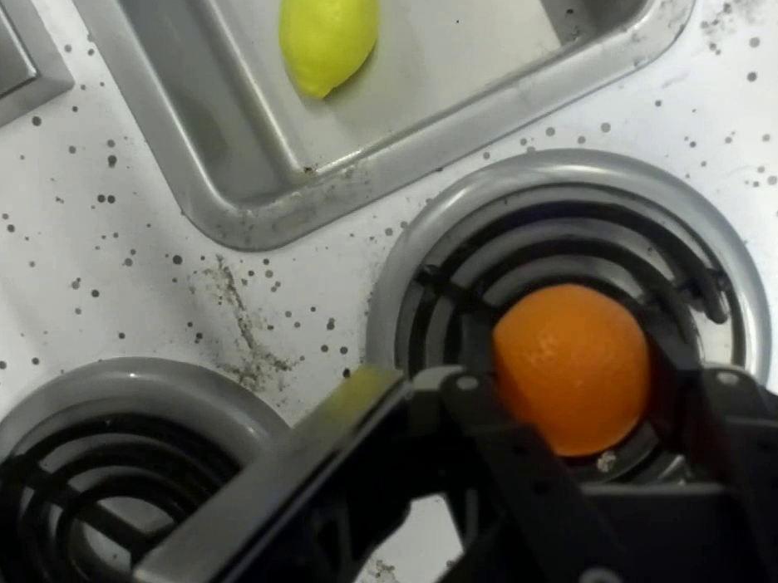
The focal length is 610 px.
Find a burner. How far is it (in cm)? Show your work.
Position in the image: (573, 216)
Endpoints: (388, 260), (754, 266)
Apparent size = sqrt((754 - 388)^2 + (266 - 260)^2) = 366 px
Actual size: about 12.8 cm
Depth = focal length * actual size / apparent size = 610 * 12.8 / 366 = 21.3 cm
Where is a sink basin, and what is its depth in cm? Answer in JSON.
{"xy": [278, 158], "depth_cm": 27.3}
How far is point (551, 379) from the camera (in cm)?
14.6
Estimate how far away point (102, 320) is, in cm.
23.2
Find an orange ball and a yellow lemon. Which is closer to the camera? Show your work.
Orange ball: pixel (569, 339), depth: about 14.9 cm
Yellow lemon: pixel (329, 12), depth: about 23.3 cm
Comparison: 14.9 < 23.3
Closer to the camera: orange ball
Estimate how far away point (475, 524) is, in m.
0.105
